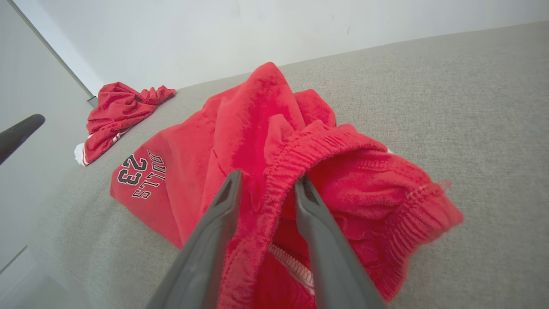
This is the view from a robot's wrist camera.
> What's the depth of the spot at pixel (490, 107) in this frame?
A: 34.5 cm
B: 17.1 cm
B
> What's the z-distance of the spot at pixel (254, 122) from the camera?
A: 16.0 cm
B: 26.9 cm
A
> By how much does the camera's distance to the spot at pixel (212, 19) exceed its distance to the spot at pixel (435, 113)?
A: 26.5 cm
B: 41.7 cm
B
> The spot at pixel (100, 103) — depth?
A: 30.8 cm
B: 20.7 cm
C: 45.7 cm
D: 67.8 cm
C
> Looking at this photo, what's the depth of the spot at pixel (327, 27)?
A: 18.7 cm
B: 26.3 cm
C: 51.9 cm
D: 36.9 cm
C
